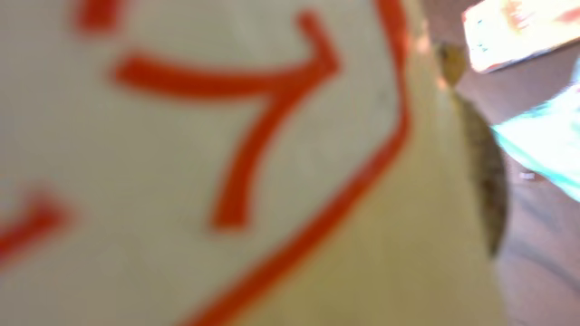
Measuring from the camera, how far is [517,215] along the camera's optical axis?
0.237m

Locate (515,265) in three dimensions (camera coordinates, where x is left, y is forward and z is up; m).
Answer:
(-0.186, 0.237, -0.085)

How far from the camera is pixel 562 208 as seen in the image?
216mm

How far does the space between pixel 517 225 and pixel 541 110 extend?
0.093m

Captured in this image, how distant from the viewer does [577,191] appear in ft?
0.687

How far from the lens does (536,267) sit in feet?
0.745

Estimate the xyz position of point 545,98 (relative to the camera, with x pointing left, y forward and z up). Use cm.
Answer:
(-19.8, 22.4, 4.9)

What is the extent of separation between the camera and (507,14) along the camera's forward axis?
236 mm

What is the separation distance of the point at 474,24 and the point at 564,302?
231mm

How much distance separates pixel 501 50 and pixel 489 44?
0.035 feet

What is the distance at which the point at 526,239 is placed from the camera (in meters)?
0.231

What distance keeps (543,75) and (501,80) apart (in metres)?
0.027

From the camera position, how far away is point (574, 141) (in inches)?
8.33

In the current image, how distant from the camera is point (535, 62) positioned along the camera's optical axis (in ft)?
0.751

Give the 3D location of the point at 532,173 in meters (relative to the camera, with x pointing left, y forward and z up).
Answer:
(-0.193, 0.229, -0.009)

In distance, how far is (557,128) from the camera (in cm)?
21.8

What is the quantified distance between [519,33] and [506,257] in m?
0.183

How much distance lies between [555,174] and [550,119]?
0.136 feet
